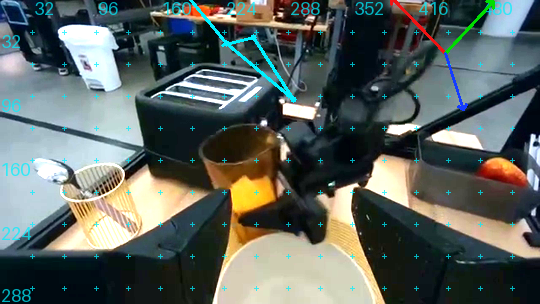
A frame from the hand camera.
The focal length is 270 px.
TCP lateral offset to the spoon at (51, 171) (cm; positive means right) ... -30.8
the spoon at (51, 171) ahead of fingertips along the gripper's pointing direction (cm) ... 23.6
